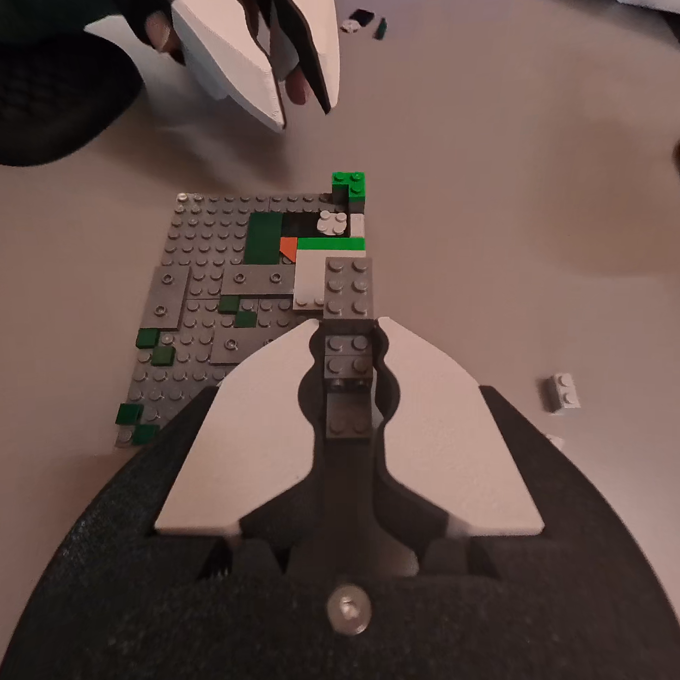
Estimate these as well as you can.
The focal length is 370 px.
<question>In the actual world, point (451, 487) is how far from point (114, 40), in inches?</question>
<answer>Approximately 16.6 in.</answer>
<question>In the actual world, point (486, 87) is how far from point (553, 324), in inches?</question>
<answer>Approximately 7.7 in.</answer>
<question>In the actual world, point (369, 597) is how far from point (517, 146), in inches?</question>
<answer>Approximately 11.0 in.</answer>
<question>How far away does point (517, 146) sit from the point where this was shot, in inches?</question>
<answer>Approximately 9.7 in.</answer>
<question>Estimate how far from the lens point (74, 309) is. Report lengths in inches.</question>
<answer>Approximately 8.0 in.</answer>
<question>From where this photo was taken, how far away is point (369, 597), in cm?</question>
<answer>Approximately 5.0 cm.</answer>
